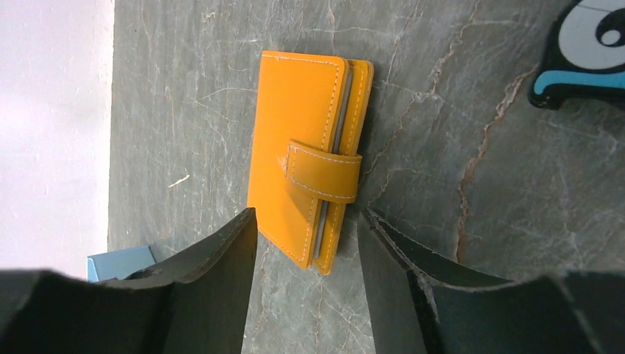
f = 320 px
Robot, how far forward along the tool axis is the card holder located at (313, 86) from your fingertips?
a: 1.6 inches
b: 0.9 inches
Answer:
a: 1.6 inches
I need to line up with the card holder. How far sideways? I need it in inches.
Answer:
right by 0.1 inches
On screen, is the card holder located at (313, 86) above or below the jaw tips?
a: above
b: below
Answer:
a: above
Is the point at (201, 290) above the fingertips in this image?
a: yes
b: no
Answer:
b: no
